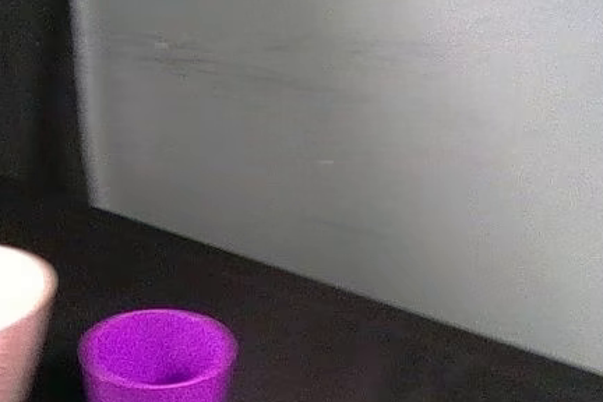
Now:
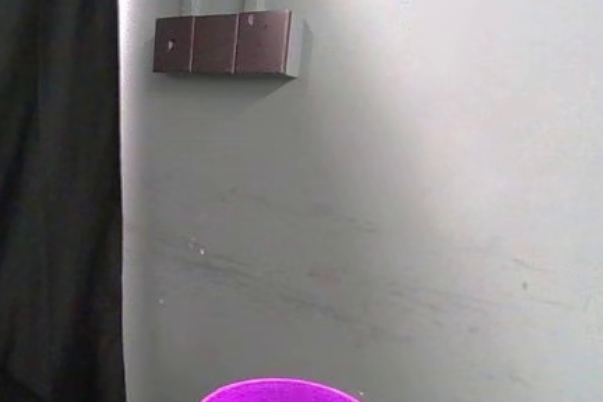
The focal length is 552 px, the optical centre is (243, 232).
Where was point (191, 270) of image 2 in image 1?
[152, 66]
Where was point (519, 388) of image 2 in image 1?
[473, 127]
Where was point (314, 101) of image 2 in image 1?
out of view
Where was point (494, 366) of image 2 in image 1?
[450, 109]
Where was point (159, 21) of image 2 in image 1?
out of view
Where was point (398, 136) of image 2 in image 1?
out of view
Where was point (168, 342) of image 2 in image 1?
[132, 148]
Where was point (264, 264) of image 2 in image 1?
[225, 46]
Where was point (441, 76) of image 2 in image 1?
out of view
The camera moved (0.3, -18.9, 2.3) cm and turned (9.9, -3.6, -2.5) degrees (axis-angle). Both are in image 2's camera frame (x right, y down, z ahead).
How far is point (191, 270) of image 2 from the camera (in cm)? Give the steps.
Same point in image 1: (152, 66)
Lens distortion: small
With the camera's turn undone = (152, 66) rotated by (-9.9, 3.6, 2.5) degrees = (195, 164)
Parallax in y = 164 - 270 = -106 px
Pixels from centre = 164 - 232 = -68 px
Depth = (focal length * move down - pixels from centre * move ahead) / parallax = (552 * (-18.9) - (-68) * 2.3) / (-106) = (-10432.8 - (-156.4)) / (-106) = -10276.4 / (-106) = 96.9 cm
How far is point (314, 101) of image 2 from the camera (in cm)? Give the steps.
Same point in image 1: out of view, so can't triangulate
Depth by eye ~ 78.8 cm
